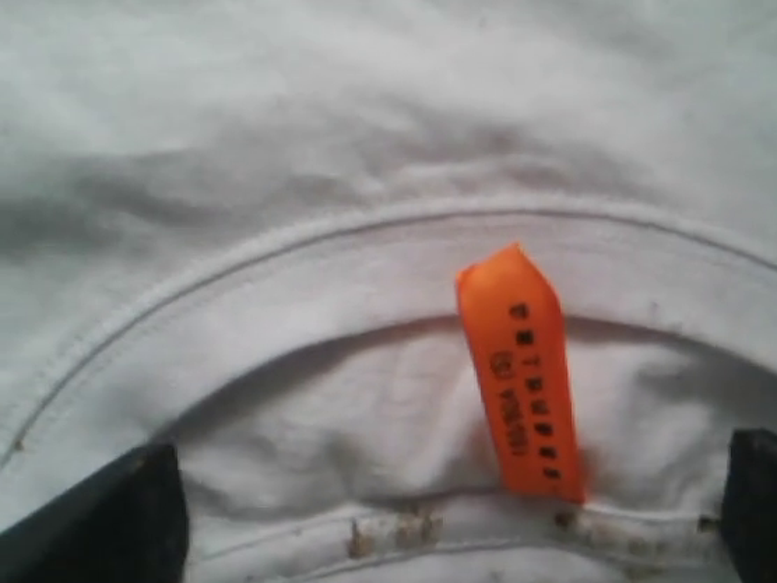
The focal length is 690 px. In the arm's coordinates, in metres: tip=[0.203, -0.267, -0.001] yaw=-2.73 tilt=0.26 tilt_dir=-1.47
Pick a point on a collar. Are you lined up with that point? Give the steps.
Collar: at (421, 531)
Where the gripper would land: (453, 484)
Error right in the picture ≈ -0.005 m
Error up in the picture ≈ -0.010 m
Picture right, in the arm's axes = (cos(yaw), sin(yaw)) = (cos(-2.73), sin(-2.73)) = (-0.916, -0.400)
Picture up, in the arm's axes = (-sin(yaw), cos(yaw)) = (0.400, -0.916)
Move = error right * picture right + error up * picture up = -0.005 * (-0.916, -0.400) + (-0.010) * (0.400, -0.916) = (0.001, 0.011) m
Target = tip + move = (0.203, -0.267) + (0.001, 0.011) = (0.204, -0.256) m
Length of the move = sqrt(0.001^2 + 0.011^2) = 0.011 m
Lined up (within 0.02 m)? 0.011 < 0.02, so yes
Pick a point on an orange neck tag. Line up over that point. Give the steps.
Orange neck tag: at (524, 379)
Where the gripper would land: (453, 484)
Error right in the picture ≈ 0.010 m
Error up in the picture ≈ 0.022 m
Picture right, in the arm's axes = (cos(yaw), sin(yaw)) = (cos(-2.73), sin(-2.73)) = (-0.916, -0.400)
Picture up, in the arm's axes = (-sin(yaw), cos(yaw)) = (0.400, -0.916)
Move = error right * picture right + error up * picture up = 0.010 * (-0.916, -0.400) + 0.022 * (0.400, -0.916) = (0.000, -0.024) m
Target = tip + move = (0.203, -0.267) + (0.000, -0.024) = (0.203, -0.291) m
Length of the move = sqrt(0.000^2 + (-0.024)^2) = 0.024 m
Lined up to begin with (within 0.02 m)? 0.024 >= 0.02, so no
